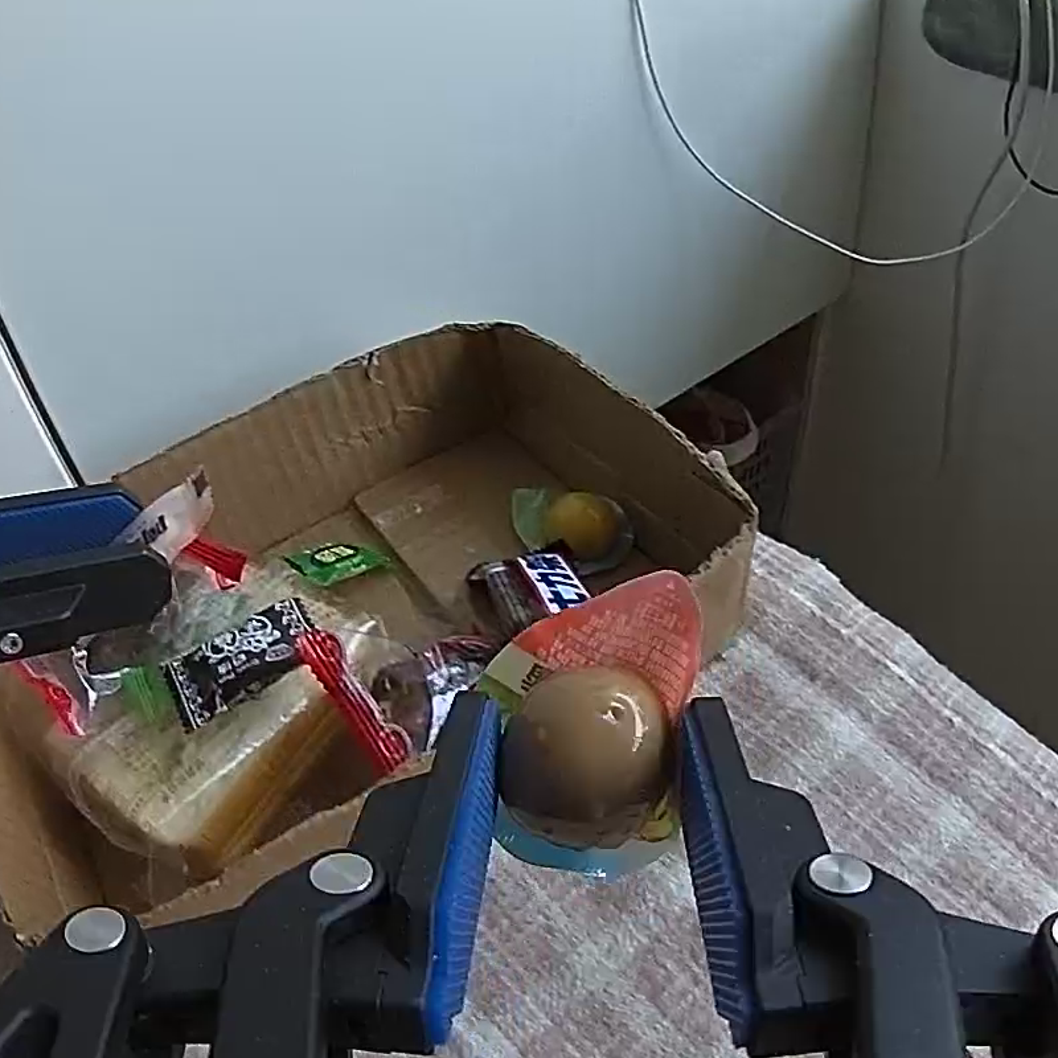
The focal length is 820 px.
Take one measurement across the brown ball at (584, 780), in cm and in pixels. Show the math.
Actual size ≈ 2.6 cm
Edge pixels: (584, 669), (584, 845)
Apparent size = 845 − 669 = 176 px
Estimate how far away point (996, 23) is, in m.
0.449
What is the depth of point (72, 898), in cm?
20.0
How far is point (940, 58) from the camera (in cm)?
50.1
